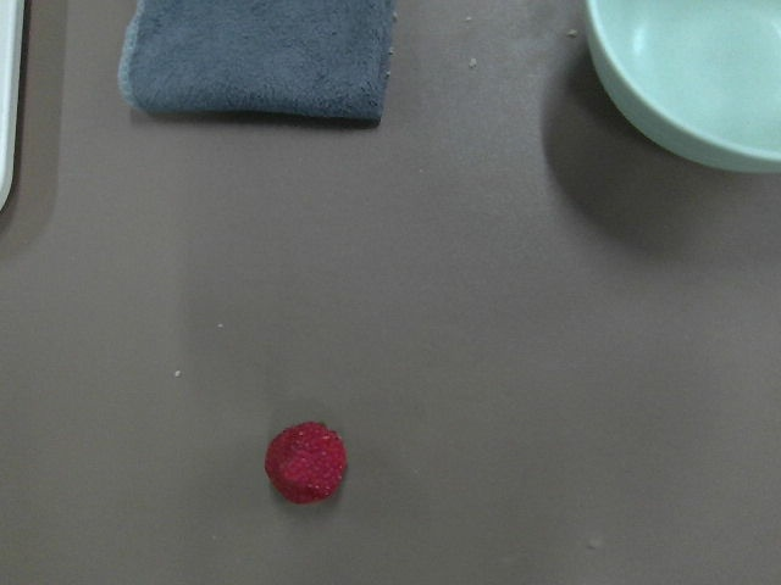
Prompt: How wide is the strawberry where the fingers would close on it?
Response: 31 millimetres

Prompt: the depth at the strawberry?
Response: 213 millimetres

